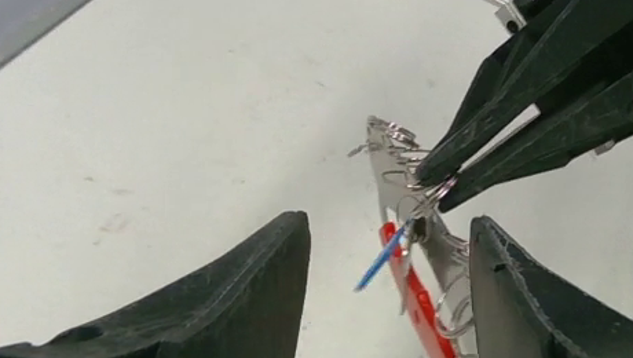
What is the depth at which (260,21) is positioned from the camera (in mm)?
722

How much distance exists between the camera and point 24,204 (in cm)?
57.7

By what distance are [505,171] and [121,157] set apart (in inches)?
18.62

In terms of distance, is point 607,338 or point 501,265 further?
point 501,265

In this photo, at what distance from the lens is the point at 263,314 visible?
107mm

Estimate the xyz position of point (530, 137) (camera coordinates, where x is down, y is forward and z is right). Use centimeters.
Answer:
(-1.5, 20.7, 7.8)

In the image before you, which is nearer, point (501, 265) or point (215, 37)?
point (501, 265)

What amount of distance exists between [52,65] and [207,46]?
15.6 cm

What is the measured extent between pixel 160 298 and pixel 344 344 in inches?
17.85

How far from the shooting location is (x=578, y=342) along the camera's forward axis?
67mm

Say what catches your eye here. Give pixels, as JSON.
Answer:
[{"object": "blue-headed key", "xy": [379, 260]}]

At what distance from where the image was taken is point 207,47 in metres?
0.693

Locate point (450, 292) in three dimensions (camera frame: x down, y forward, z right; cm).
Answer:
(4.2, 21.5, 4.9)

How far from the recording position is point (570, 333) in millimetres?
71

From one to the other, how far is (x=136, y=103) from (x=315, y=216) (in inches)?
8.74

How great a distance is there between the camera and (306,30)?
719 mm

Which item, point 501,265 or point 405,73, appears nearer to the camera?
point 501,265

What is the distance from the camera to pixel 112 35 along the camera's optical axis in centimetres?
69.0
